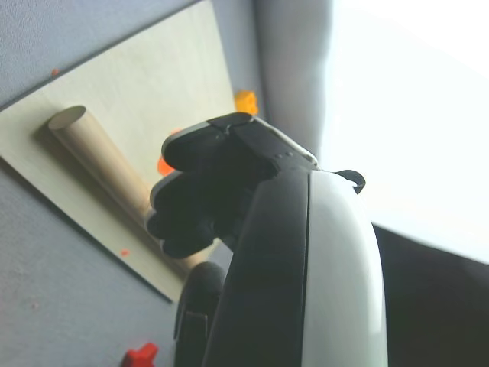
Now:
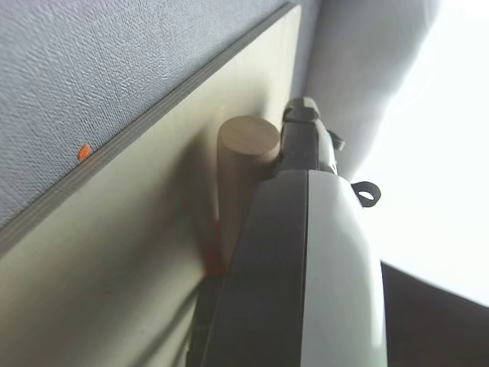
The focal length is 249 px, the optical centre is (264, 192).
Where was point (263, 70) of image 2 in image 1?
[190, 43]
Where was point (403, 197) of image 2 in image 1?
[380, 153]
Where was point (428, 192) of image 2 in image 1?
[400, 144]
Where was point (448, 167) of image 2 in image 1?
[407, 116]
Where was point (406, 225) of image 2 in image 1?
[393, 183]
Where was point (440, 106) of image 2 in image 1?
[377, 59]
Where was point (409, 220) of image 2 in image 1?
[395, 177]
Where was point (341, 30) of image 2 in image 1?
[280, 12]
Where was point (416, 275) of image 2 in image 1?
[424, 241]
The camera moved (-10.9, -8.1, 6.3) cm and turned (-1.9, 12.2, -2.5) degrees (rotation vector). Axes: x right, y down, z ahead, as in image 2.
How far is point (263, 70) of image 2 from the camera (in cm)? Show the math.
In image 1: (190, 43)
Lens distortion: small
With the camera's turn undone = (190, 43) rotated by (1.9, -12.2, 2.5) degrees = (133, 12)
Disparity in x = 133 - 263 = -130 px
Pixels from centre = 133 - 264 = -131 px
Depth = (focal length × move right - pixels from centre × move ahead) / disparity = (249 × (-10.9) - (-131) × 6.3) / (-130) = (-2714.1 - (-825.3)) / (-130) = -1888.8 / (-130) = 14.5 cm
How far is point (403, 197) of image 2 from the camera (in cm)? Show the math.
In image 1: (380, 153)
Lens distortion: small
With the camera's turn undone = (380, 153) rotated by (1.9, -12.2, 2.5) degrees = (323, 151)
Disparity in x = 323 - 403 = -80 px
Pixels from centre = 323 - 264 = 59 px
Depth = (focal length × move right - pixels from centre × move ahead) / disparity = (249 × (-10.9) - 59 × 6.3) / (-80) = (-2714.1 - 371.7) / (-80) = -3085.8 / (-80) = 38.6 cm
